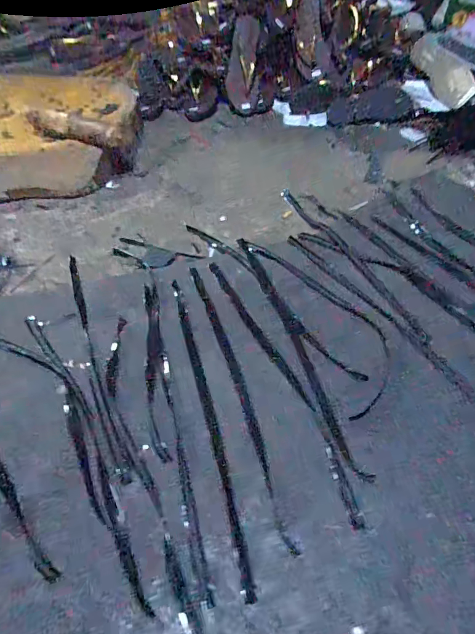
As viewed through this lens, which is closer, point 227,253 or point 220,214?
point 227,253

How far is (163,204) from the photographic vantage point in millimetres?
931

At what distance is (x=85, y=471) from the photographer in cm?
52.5

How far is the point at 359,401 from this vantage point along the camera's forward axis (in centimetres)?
57.3

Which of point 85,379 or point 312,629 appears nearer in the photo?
point 312,629

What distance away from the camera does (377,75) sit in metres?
1.202

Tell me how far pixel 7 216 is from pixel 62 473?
66.1 cm

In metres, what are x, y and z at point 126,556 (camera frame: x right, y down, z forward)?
(-0.128, 0.275, 0.473)

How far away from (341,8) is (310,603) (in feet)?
4.408

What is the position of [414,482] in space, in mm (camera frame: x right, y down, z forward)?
(212, 199, 494)

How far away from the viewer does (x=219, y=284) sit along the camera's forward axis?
734mm

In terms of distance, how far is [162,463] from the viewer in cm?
53.2

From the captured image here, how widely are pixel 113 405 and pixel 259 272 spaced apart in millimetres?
342

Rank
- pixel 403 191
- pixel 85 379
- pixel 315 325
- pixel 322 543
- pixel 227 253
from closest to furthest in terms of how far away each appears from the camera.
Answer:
pixel 322 543
pixel 85 379
pixel 315 325
pixel 227 253
pixel 403 191

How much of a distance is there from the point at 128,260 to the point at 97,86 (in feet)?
2.085

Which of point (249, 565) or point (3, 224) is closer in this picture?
point (249, 565)

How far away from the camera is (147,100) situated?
1181 mm

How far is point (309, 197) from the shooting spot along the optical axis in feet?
3.047

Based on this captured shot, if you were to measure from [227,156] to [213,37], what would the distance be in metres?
0.343

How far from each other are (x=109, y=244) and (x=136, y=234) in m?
0.059

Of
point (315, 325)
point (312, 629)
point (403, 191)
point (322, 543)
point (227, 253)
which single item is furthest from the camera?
point (403, 191)

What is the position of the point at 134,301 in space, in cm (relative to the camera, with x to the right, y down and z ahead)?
(-18.1, -2.8, 72.3)

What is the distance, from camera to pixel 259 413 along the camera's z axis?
1.913 ft
